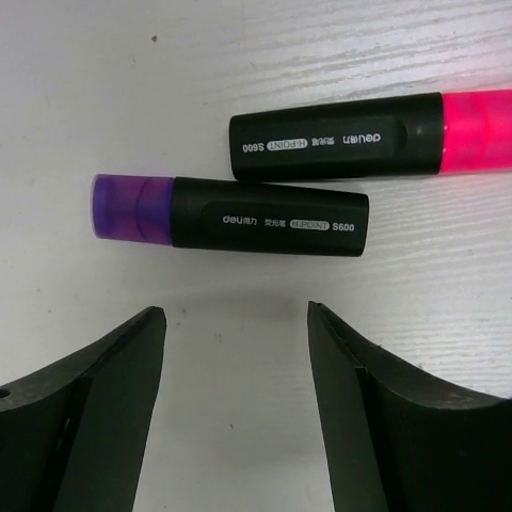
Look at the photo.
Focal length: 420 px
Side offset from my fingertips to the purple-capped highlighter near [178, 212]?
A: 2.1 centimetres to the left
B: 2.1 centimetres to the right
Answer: A: 2.1 centimetres to the left
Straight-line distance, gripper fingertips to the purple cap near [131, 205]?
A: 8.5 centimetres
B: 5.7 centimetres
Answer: B: 5.7 centimetres
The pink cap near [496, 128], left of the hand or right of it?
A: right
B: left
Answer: A: right
